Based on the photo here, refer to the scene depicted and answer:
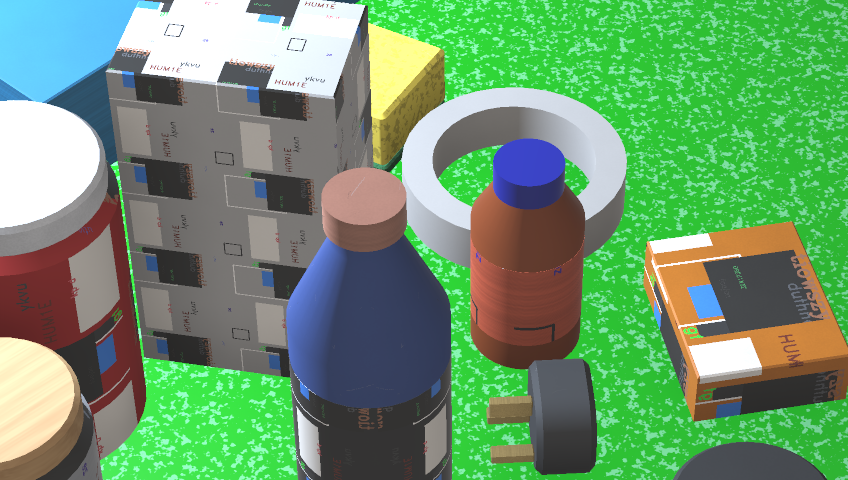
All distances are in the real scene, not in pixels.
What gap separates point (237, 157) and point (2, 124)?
94 millimetres

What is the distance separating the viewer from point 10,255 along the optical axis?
0.90 metres

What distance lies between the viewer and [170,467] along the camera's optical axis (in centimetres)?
99.4

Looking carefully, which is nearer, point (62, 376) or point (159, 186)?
point (62, 376)

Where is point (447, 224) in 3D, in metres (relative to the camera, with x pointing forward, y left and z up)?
(1.068, -0.011, 0.007)

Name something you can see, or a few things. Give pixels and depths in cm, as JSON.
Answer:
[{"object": "box", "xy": [233, 164], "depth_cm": 94.8}]

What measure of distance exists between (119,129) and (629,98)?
31.2cm

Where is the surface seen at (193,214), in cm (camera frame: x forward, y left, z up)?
(97.2, 9.5, 1.0)

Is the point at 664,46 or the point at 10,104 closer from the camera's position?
the point at 10,104

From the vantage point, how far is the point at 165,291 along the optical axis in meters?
1.01

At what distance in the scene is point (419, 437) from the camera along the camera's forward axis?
0.88m

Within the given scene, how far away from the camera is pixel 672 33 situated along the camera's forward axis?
47.30 inches

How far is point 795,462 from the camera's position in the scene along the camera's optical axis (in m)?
0.85

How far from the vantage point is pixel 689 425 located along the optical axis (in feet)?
3.31

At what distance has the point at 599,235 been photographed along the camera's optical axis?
1.08 m

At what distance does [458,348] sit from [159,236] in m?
0.15

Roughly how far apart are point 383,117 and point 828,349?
23.8 cm

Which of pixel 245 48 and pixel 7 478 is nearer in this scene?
pixel 7 478
